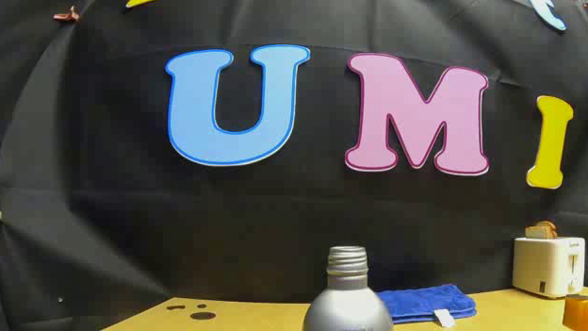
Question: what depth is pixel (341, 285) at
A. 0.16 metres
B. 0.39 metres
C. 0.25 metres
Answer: A. 0.16 metres

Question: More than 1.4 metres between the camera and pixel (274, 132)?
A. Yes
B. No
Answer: B. No

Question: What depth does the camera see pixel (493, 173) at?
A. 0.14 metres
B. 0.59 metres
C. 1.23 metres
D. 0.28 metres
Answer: B. 0.59 metres

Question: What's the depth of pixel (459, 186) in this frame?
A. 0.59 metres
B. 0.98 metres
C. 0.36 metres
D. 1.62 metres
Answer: A. 0.59 metres

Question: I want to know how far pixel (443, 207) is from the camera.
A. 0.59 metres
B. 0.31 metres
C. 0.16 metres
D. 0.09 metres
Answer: A. 0.59 metres

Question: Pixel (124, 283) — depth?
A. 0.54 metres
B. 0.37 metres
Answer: A. 0.54 metres

